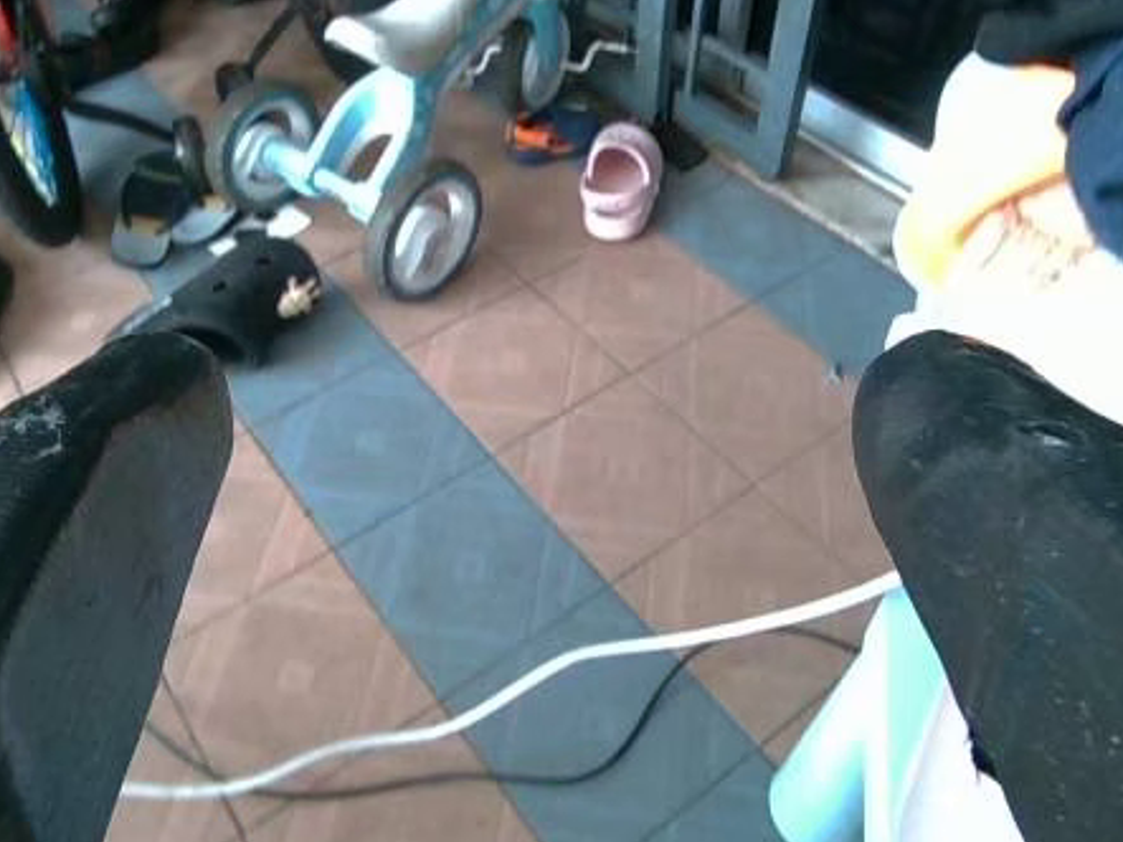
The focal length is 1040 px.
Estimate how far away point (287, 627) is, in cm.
98.5
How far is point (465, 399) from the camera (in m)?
1.157
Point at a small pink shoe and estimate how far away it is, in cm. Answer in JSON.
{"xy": [624, 158], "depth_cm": 134.9}
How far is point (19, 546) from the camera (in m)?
0.065
